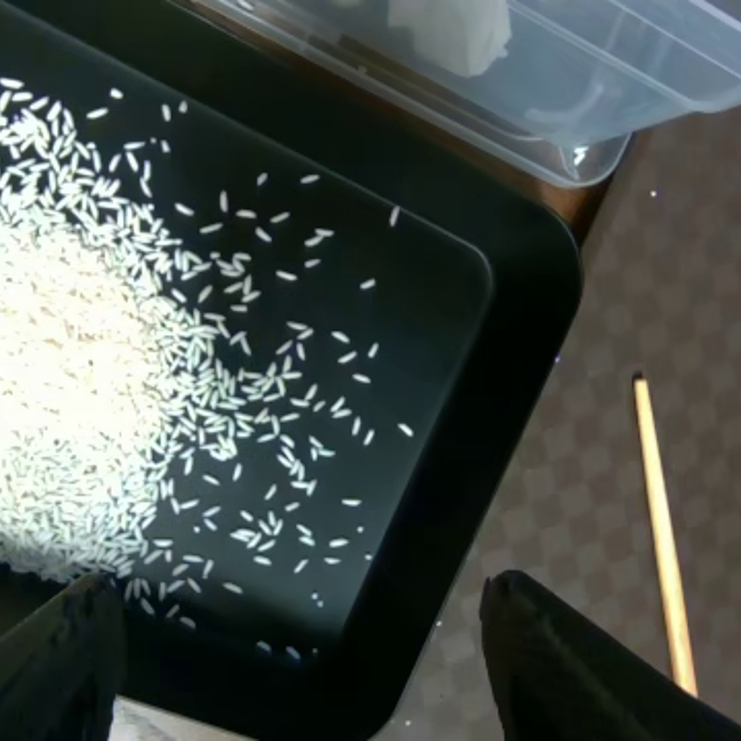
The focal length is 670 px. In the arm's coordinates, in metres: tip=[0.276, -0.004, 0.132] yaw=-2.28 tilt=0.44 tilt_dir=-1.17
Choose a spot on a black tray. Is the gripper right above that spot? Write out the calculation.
Black tray: at (478, 264)
Going straight down, the gripper lands at: (210, 444)
Error right in the image ≈ 0.096 m
Error up in the image ≈ 0.064 m
Image right, in the arm's axes = (cos(yaw), sin(yaw)) = (cos(-2.28), sin(-2.28)) = (-0.651, -0.759)
Image up, in the arm's axes = (-sin(yaw), cos(yaw)) = (0.759, -0.651)
Move = error right × image right + error up × image up = 0.096 × (-0.651, -0.759) + 0.064 × (0.759, -0.651) = (-0.014, -0.115) m
New position = tip + move = (0.276, -0.004) + (-0.014, -0.115) = (0.262, -0.119) m
Distance to move = √((-0.014)² + (-0.115)²) = 0.116 m
Lined up (within 0.02 m)? 0.116 ≥ 0.02, so no
